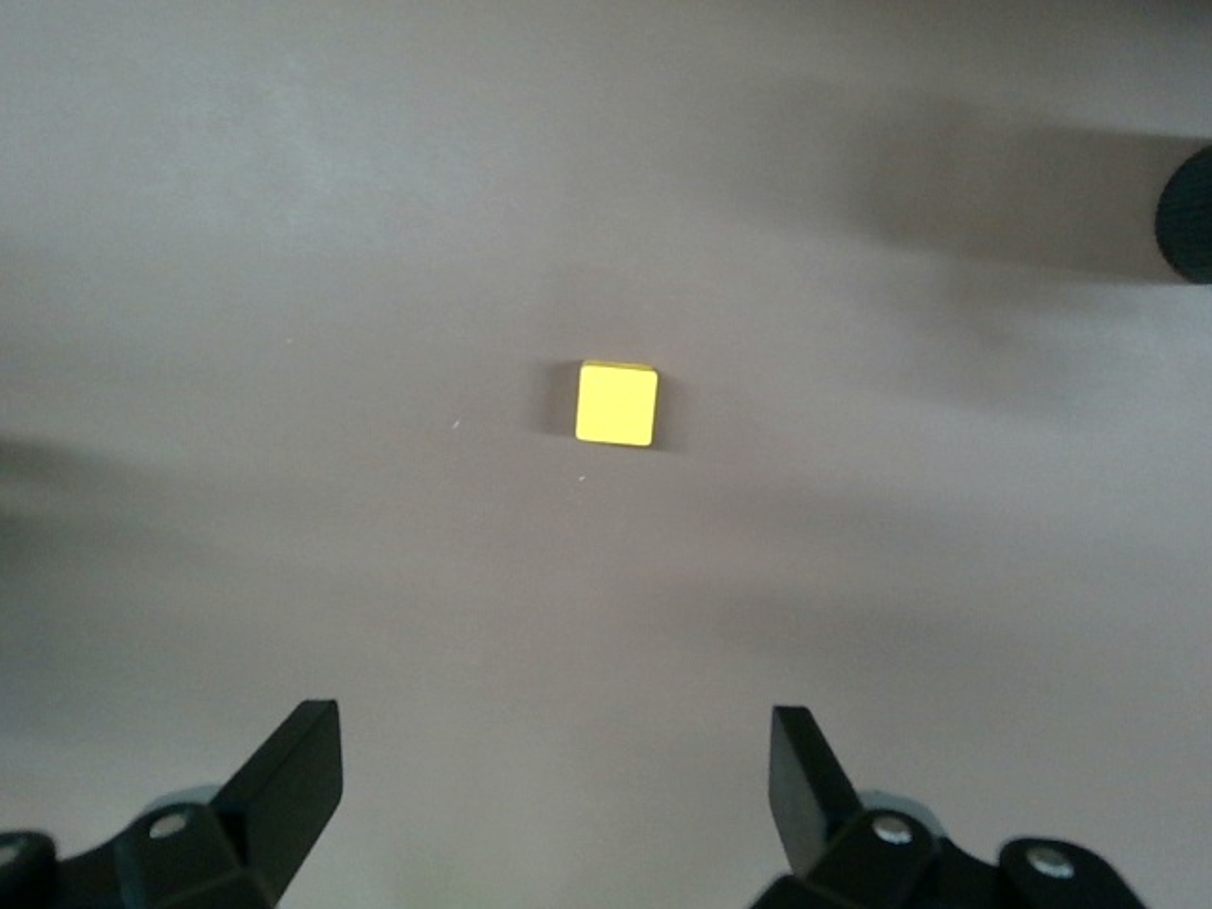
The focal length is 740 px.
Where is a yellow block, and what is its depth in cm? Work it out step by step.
Position in the image: (616, 402)
Endpoints: (613, 442), (619, 364)
Apparent span = sqrt((619 - 613)^2 + (442 - 364)^2) = 78 px
Physical span ≈ 5.1 cm
Distance from the camera = focal length * physical span / apparent span = 740 * 5.1 / 78 = 48.4 cm
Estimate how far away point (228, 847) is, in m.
0.109
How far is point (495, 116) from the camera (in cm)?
48.8
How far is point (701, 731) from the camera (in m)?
0.586
